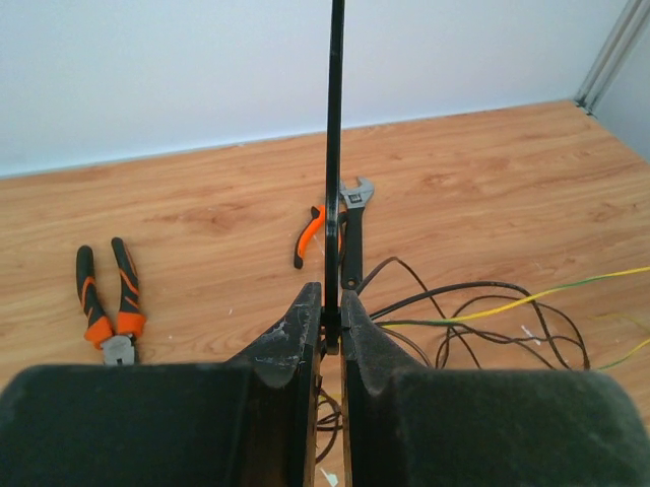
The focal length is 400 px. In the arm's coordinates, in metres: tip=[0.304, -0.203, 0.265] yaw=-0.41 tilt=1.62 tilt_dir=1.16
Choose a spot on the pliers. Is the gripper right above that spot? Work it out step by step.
Pliers: pixel (116, 342)
Spot straight below the gripper: (323, 468)
Error right in the picture ≈ -0.204 m
Error up in the picture ≈ 0.096 m
Picture right, in the arm's axes = (cos(yaw), sin(yaw)) = (cos(-0.41), sin(-0.41)) = (0.917, -0.399)
Picture up, in the arm's axes = (-sin(yaw), cos(yaw)) = (0.399, 0.917)
Move = error right × picture right + error up × picture up = -0.204 × (0.917, -0.399) + 0.096 × (0.399, 0.917) = (-0.149, 0.169) m
Target = tip + move = (0.304, -0.203) + (-0.149, 0.169) = (0.155, -0.034) m
Distance to move = √((-0.149)² + 0.169²) = 0.225 m
Lined up (within 0.02 m)? 0.225 ≥ 0.02, so no
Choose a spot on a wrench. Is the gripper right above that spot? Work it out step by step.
Wrench: pixel (358, 197)
Spot straight below the gripper: (323, 468)
Error right in the picture ≈ 0.034 m
Error up in the picture ≈ 0.324 m
Picture right, in the arm's axes = (cos(yaw), sin(yaw)) = (cos(-0.41), sin(-0.41)) = (0.917, -0.399)
Picture up, in the arm's axes = (-sin(yaw), cos(yaw)) = (0.399, 0.917)
Move = error right × picture right + error up × picture up = 0.034 × (0.917, -0.399) + 0.324 × (0.399, 0.917) = (0.160, 0.284) m
Target = tip + move = (0.304, -0.203) + (0.160, 0.284) = (0.464, 0.081) m
Distance to move = √(0.160² + 0.284²) = 0.326 m
Lined up (within 0.02 m)? 0.326 ≥ 0.02, so no
